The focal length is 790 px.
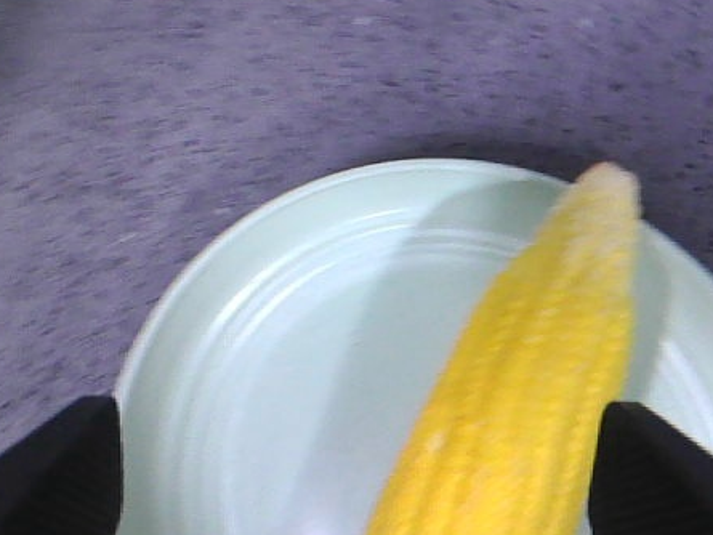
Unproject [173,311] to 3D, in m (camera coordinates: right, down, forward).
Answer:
(-0.051, 0.013, 0.225)

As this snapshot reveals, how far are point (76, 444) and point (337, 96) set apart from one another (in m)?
0.179

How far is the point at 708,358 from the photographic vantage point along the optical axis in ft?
0.666

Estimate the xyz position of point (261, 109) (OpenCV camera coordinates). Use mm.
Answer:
(-31, -52, 261)

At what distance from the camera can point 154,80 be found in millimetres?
270

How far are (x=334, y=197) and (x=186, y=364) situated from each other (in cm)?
6.4

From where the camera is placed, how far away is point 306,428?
9.12 inches

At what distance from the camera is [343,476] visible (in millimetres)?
229

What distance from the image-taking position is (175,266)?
0.262 meters

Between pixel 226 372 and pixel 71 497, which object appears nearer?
pixel 71 497

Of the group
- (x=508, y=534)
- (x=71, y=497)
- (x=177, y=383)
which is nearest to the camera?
(x=71, y=497)

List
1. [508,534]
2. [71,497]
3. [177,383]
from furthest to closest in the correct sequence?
[177,383]
[508,534]
[71,497]

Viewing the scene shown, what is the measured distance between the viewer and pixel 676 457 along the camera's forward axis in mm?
98

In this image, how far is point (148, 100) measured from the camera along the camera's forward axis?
0.270 meters

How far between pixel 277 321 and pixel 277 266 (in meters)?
0.016

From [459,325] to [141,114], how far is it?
13.1cm

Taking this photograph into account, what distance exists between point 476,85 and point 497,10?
0.081 ft

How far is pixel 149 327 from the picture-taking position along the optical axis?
0.740ft

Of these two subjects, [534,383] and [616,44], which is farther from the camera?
[616,44]

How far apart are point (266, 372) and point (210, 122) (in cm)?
8.8

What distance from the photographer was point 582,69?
0.794 ft

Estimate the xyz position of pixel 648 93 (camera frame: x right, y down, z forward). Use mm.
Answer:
(87, -52, 237)
